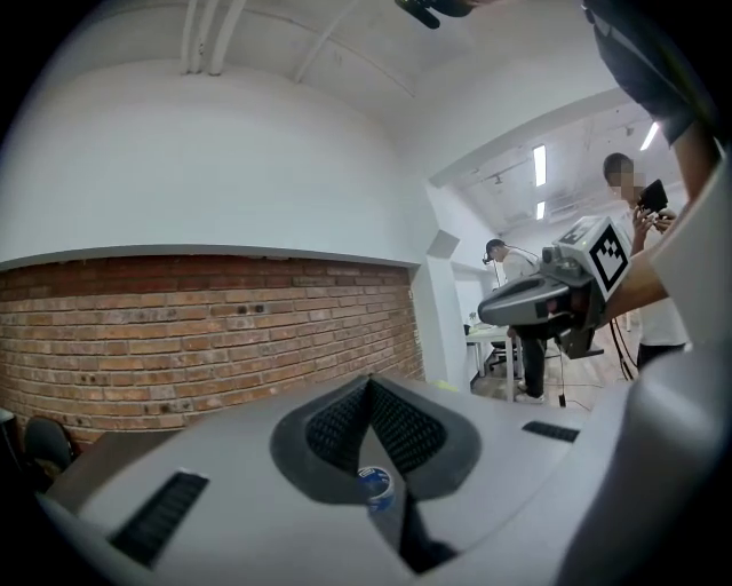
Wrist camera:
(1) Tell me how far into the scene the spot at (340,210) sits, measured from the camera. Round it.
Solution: About 35 in from the camera.
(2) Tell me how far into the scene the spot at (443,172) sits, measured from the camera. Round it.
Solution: About 48 in from the camera.
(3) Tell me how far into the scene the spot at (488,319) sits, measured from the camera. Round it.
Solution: About 7 in from the camera.
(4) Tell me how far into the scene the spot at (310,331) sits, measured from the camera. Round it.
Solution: About 32 in from the camera.
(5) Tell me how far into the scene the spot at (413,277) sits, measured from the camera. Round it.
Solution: About 54 in from the camera.
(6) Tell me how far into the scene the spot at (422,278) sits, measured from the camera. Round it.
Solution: About 51 in from the camera.
